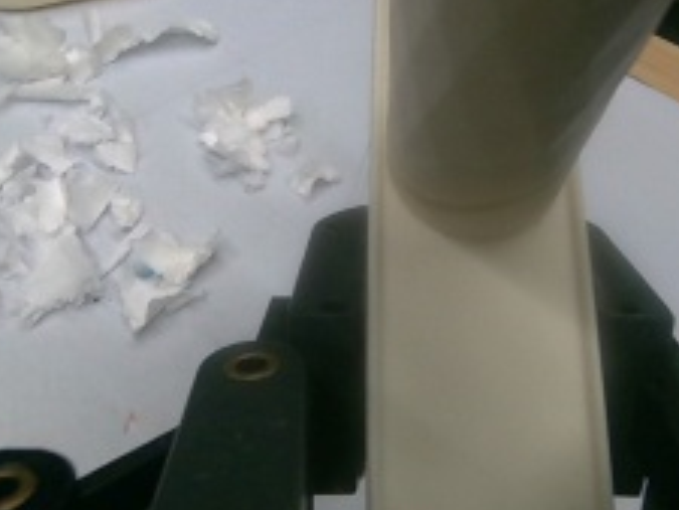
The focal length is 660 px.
(1) Length of the straight line joining the spot at pixel 191,279 and the handle at 490,393? Tell me briefly.
Solution: Around 188 millimetres.
(2) Tell me how far it is between the spot at pixel 116,315 and the spot at pixel 369,366. Tell me briefly.
Solution: They're about 179 millimetres apart.
(3) Which is the more distant of the spot at pixel 273,16 and the spot at pixel 420,408? Tell me briefly.
Solution: Looks like the spot at pixel 273,16.
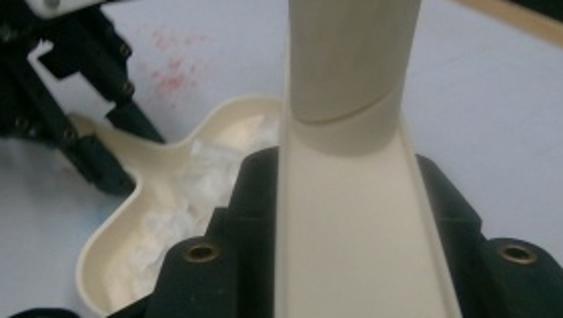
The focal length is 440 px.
(4) Length of the straight line joining the dustpan at 177,203 and the spot at pixel 229,29? Tell me briefly.
Solution: Around 229 millimetres.
(5) Tell me how far it is between the cream brush at 347,263 and the spot at pixel 169,117. Tell me briefly.
Solution: They're about 263 millimetres apart.
(6) Which is the more distant of the dustpan at 177,203 and the cream brush at 347,263? Tell me briefly.
Solution: Looks like the dustpan.
